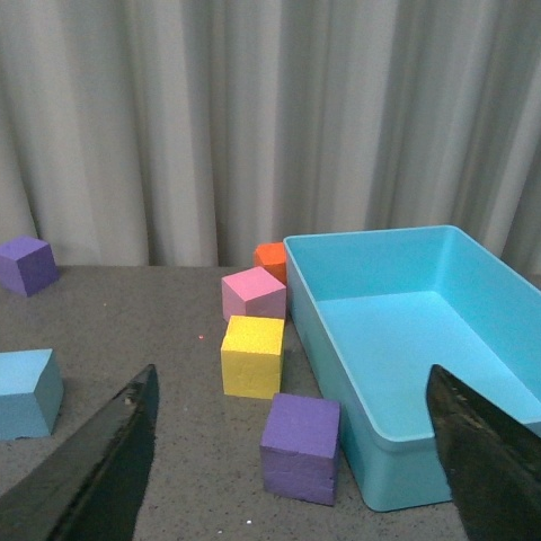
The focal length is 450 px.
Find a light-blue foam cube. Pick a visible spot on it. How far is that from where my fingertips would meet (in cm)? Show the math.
Where the fingertips would meet: at (282, 376), depth ~ 10.0 cm
Light-blue foam cube: at (17, 395), depth ~ 39.5 cm
Ahead = object depth - fingertip depth = 39.5 - 10.0 = 29.5 cm
Right of the fingertips ~ -21.2 cm
Down from the fingertips ~ 8.3 cm
Total distance = sqrt(ahead**2 + right**2 + down**2) = sqrt(29.5**2 + (-21.2)**2 + 8.3**2) = 37.3 cm
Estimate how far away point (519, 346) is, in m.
0.481
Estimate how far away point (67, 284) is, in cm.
66.8
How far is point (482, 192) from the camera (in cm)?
66.7
